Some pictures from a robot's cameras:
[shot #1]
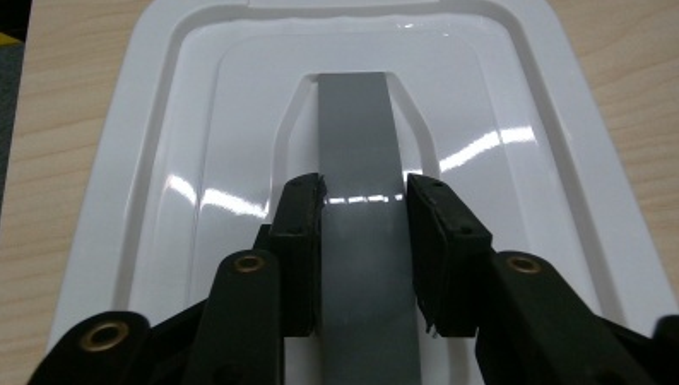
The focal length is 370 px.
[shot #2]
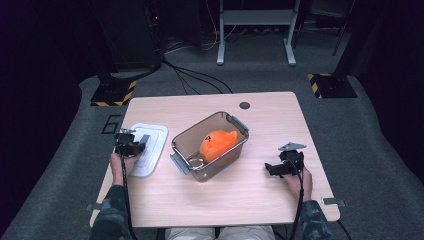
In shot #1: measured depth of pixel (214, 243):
12 centimetres
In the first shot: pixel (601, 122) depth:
13 centimetres
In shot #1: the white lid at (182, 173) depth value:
13 centimetres
